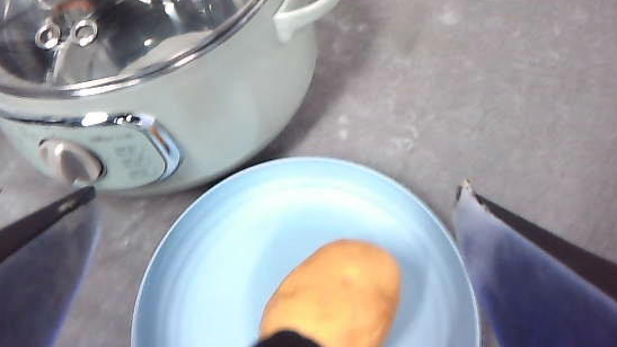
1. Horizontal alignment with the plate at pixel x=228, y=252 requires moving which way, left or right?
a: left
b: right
a
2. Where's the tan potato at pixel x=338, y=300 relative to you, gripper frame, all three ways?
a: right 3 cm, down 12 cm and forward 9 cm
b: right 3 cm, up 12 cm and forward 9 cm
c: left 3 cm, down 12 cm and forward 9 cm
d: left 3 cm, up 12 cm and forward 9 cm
a
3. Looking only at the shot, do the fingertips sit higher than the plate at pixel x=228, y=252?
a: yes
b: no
a
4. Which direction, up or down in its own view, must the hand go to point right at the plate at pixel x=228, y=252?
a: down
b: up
a
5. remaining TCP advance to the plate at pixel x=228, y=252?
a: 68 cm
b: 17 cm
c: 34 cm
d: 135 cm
b
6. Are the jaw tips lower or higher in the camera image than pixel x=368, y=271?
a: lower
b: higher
b
